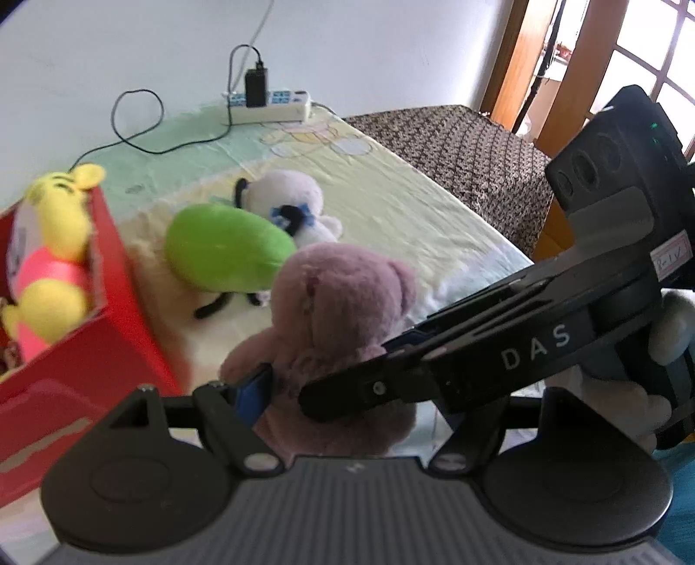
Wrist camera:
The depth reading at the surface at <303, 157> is 443 mm.
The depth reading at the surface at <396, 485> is 53 mm.
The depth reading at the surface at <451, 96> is 1019 mm.
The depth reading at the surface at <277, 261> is 228 mm.
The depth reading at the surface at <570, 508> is 40 mm.
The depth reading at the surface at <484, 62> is 965 mm.
